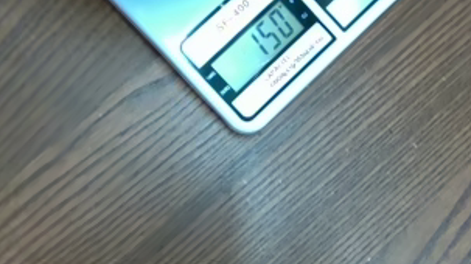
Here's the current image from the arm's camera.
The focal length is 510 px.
**Question:** Camera directions only: what left/right, up/down and forward/back move takes the scale at pixel (249,0) to the display at pixel (274,30)?
**Answer:** 0.013m right, 0.015m down, 0.001m forward

**Question:** Does the display measure wider than 0.04m?
**Answer:** No

